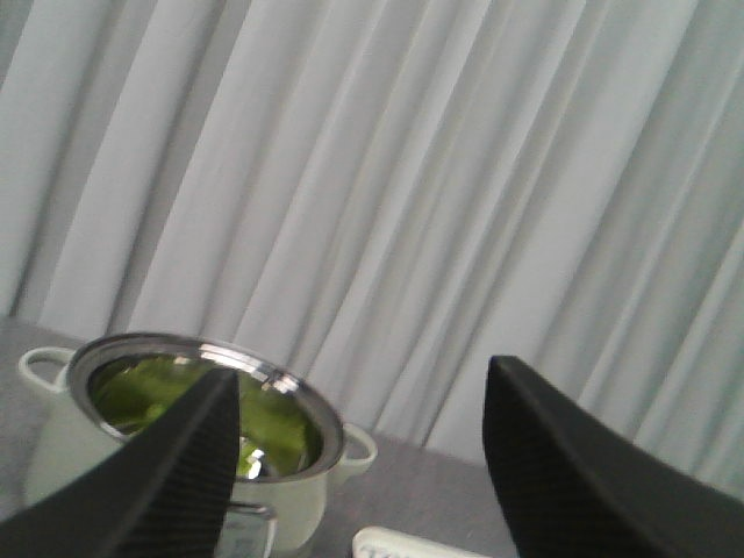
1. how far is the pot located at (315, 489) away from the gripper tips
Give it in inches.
Approximately 14.1 inches.
